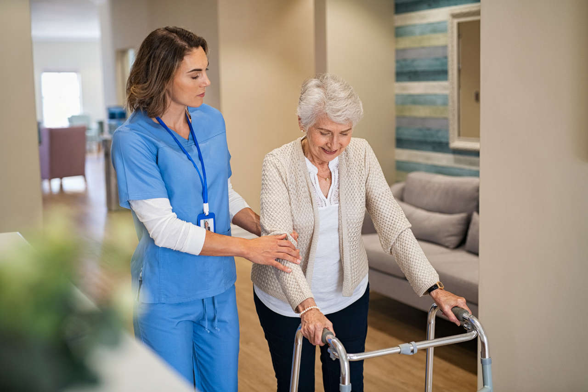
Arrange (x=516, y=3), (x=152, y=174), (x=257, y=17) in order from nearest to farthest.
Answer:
(x=152, y=174)
(x=516, y=3)
(x=257, y=17)

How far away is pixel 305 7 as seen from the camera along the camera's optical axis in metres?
6.41

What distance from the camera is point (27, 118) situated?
13.4 ft

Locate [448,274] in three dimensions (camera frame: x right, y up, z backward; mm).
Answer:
(885, -450, -3496)

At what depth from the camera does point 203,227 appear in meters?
1.73

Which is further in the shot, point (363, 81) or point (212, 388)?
point (363, 81)

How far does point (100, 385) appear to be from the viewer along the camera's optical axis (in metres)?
0.47

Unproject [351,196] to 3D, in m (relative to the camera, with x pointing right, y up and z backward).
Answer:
(0.17, 0.00, -1.86)

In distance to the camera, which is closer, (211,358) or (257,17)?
(211,358)

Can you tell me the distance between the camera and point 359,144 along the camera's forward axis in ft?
6.33

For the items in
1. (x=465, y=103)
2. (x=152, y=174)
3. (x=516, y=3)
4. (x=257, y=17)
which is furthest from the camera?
(x=257, y=17)

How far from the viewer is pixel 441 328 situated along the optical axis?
379 centimetres

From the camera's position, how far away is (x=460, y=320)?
1.63 metres

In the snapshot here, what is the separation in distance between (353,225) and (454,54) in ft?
10.7

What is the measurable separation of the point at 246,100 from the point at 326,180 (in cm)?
455

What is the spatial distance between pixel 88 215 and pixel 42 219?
295 inches

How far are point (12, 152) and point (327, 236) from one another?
2996 millimetres

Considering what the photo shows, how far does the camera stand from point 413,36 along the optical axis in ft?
16.8

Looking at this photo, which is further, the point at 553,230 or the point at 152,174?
the point at 553,230

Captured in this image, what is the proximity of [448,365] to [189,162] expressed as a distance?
217cm

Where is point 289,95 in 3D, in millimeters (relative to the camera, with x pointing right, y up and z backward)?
(-47, 1077, -6562)

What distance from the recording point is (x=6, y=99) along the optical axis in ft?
13.1

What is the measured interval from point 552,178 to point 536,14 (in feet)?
1.83
